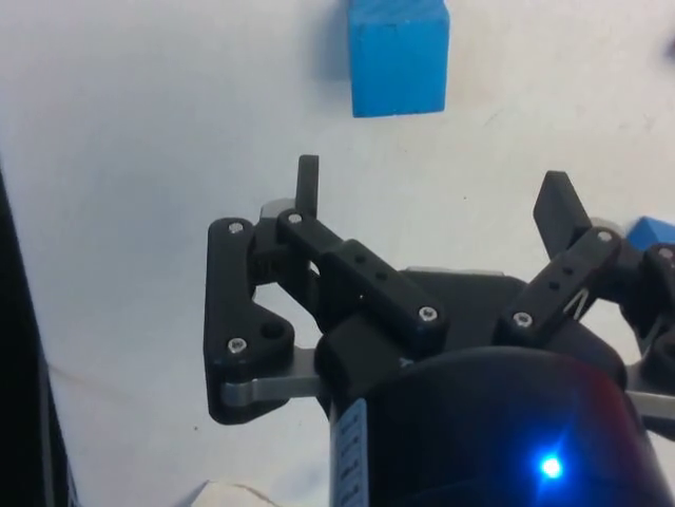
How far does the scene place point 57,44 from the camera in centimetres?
38.4

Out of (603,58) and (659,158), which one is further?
(659,158)

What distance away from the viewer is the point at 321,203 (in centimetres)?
45.3

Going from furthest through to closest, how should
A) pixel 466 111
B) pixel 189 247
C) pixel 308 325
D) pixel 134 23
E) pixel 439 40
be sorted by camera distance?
pixel 308 325, pixel 189 247, pixel 466 111, pixel 134 23, pixel 439 40

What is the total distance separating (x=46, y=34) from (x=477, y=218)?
30.0 cm

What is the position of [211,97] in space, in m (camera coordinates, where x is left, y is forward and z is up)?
(0.080, 0.404, 0.105)

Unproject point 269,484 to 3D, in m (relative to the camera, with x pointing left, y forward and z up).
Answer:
(0.074, 0.682, -0.232)

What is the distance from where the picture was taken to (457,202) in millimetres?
452

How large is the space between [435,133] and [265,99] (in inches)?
4.38

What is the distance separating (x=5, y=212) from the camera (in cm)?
46.0

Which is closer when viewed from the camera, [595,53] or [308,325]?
[595,53]

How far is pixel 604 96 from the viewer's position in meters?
0.402

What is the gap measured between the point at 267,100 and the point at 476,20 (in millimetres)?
134

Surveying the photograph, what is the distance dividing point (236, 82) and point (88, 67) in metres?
0.089

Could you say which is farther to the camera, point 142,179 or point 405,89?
point 142,179

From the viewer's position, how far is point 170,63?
0.390m

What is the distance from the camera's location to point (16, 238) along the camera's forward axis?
1.559 feet

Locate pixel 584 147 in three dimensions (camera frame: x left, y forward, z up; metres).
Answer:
(-0.161, 0.424, 0.077)

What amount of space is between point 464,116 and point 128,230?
9.89 inches

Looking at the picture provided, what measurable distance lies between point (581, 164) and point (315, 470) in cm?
40.9

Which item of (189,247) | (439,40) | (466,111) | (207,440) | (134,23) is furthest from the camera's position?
(207,440)

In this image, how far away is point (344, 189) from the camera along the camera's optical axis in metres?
0.446

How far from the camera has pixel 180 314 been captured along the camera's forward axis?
0.524 meters
